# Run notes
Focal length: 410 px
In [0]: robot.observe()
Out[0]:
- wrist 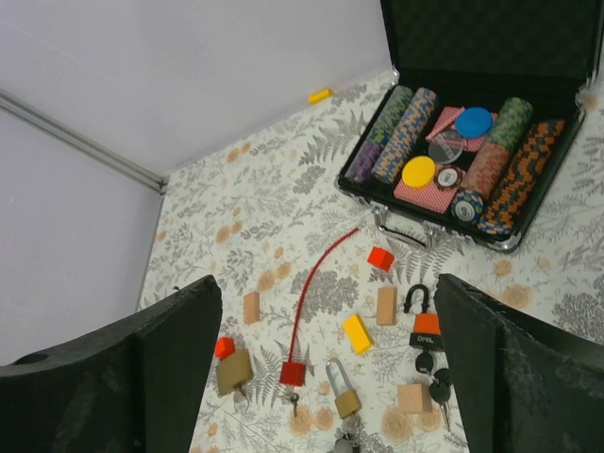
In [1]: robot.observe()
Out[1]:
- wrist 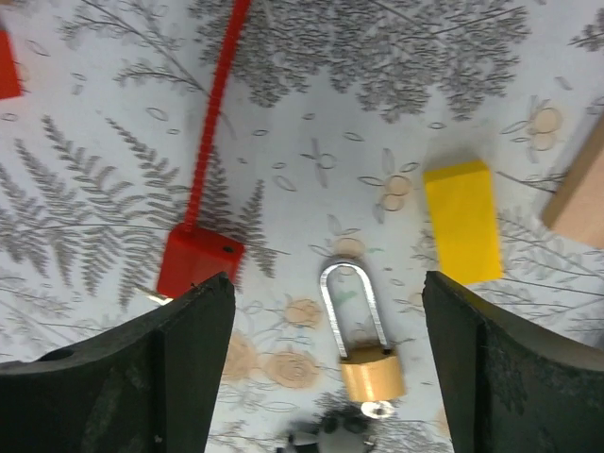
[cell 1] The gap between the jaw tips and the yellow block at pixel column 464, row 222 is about 2.4 in.
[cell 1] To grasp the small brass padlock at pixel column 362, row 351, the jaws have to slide right.
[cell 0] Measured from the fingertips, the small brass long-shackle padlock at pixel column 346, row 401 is 16.9 in away.
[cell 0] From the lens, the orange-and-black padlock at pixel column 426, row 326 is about 19.6 in away.
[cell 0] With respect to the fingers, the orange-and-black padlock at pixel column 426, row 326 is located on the right.
